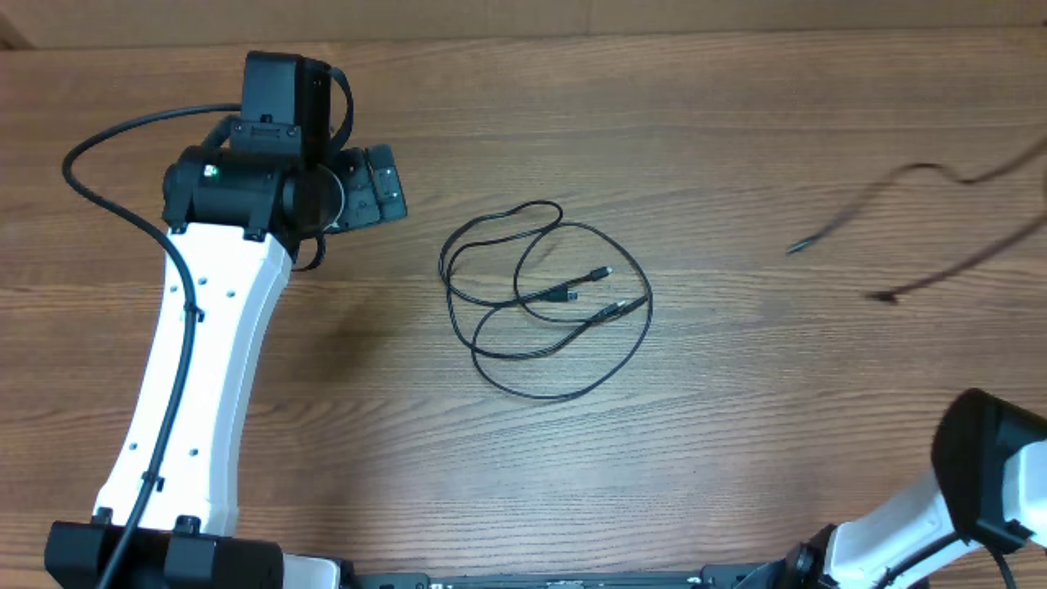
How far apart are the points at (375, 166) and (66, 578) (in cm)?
39.7
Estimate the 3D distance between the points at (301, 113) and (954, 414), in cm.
50.7
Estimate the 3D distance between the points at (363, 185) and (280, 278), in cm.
18.5
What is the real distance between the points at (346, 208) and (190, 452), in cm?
28.4
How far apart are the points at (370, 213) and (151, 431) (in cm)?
28.6
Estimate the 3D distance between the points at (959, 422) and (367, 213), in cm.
48.0
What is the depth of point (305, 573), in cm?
61.5
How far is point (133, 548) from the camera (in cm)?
45.5
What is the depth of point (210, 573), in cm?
38.2
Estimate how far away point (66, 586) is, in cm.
39.8
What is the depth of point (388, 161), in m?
0.668
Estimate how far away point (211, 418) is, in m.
0.417
